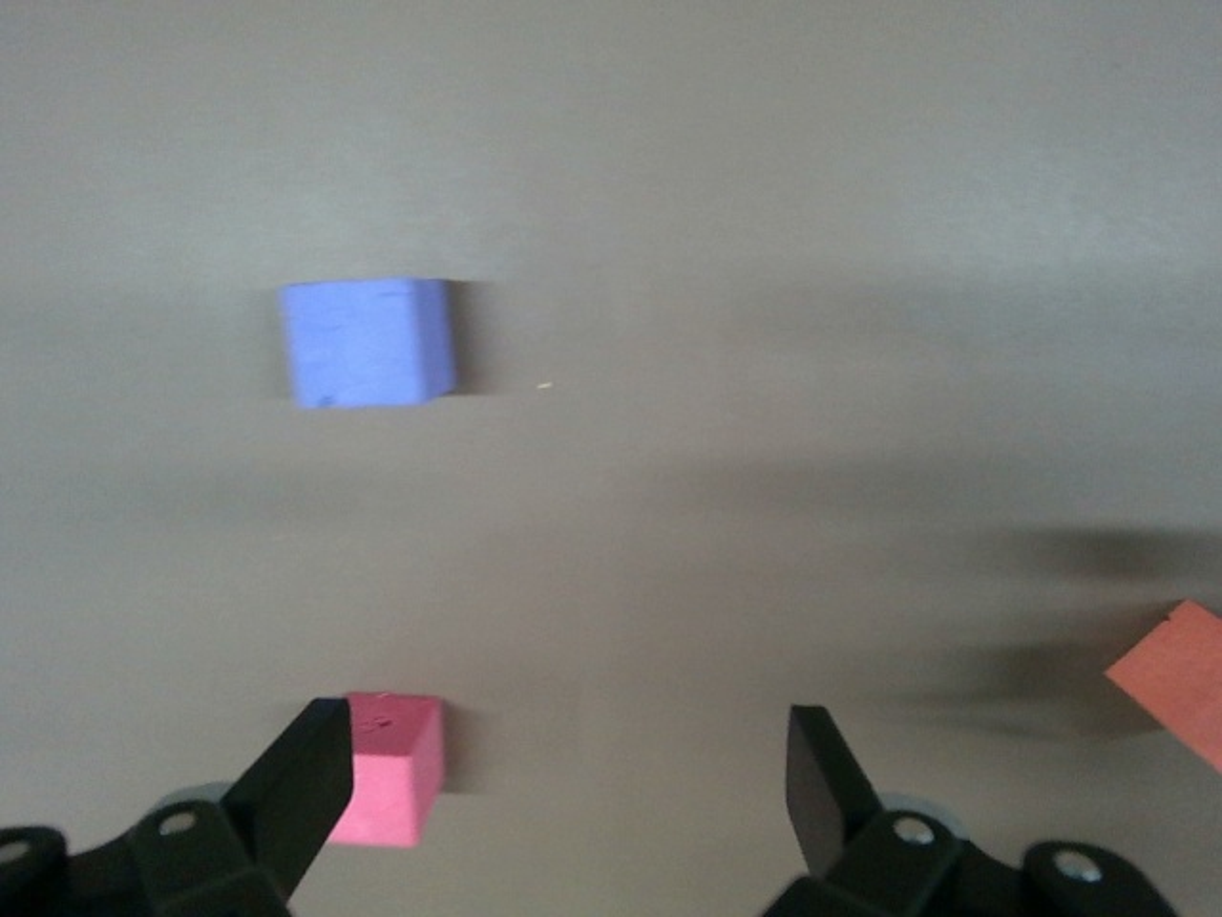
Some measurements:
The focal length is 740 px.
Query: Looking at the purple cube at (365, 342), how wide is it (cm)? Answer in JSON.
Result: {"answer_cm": 8.2}
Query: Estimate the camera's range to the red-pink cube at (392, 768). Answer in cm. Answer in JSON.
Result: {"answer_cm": 40.4}
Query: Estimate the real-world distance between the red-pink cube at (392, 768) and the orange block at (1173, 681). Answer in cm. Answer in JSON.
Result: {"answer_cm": 42.6}
